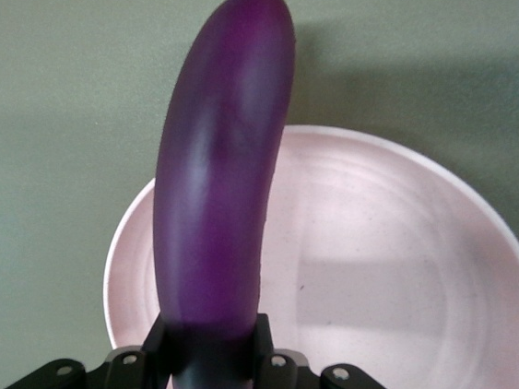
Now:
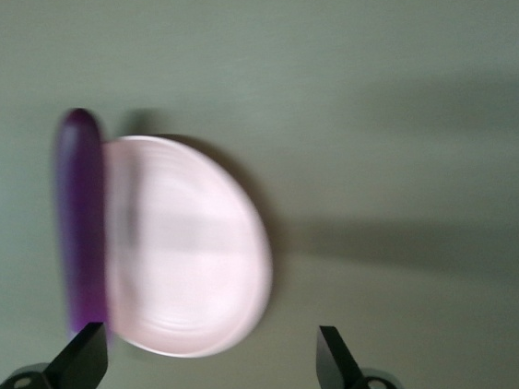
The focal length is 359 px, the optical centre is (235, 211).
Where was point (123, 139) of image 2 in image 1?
hidden
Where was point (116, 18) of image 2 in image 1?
out of view
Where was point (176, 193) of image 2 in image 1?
[326, 226]
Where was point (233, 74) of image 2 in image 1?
out of view
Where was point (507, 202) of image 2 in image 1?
out of view
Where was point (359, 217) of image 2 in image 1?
out of view
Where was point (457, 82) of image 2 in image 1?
out of view
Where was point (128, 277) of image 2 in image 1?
hidden
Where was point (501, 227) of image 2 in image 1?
out of view
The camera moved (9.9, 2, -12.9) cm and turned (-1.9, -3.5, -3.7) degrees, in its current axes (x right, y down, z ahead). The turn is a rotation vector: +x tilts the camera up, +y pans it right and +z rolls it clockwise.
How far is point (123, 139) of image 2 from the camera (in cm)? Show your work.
In image 1: hidden, so can't triangulate
Depth by eye ≈ 26.7 cm
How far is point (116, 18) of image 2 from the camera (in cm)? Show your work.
In image 1: out of view, so can't triangulate
Depth by eye ≈ 27.1 cm
